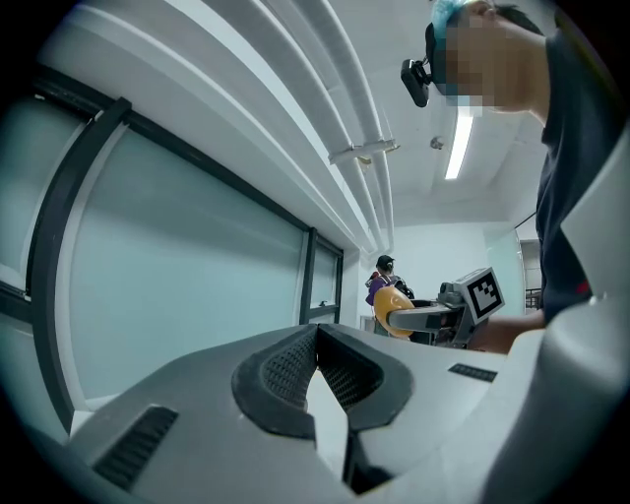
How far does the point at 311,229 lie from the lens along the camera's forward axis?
157.9 cm

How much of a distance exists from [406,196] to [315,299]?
311.2 centimetres

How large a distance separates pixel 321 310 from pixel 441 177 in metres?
3.486

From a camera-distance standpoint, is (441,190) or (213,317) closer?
(213,317)

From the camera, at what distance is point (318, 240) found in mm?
1730

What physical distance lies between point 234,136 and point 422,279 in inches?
129.51

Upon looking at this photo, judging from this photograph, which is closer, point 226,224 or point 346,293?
point 226,224

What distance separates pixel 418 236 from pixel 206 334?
3517mm

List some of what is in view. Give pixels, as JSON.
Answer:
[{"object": "potato", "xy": [387, 309]}]

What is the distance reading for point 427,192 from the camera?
105.58 inches

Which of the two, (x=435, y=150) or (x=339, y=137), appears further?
(x=435, y=150)

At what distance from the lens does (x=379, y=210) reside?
3314mm

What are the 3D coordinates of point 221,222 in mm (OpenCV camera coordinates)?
(-587, -178, 818)

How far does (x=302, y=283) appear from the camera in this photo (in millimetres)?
1465

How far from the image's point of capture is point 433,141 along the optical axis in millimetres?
1399

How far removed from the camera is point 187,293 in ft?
2.020

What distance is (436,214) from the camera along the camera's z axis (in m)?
2.631

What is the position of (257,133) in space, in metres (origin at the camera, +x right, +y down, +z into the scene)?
(-0.308, -0.614, 0.619)
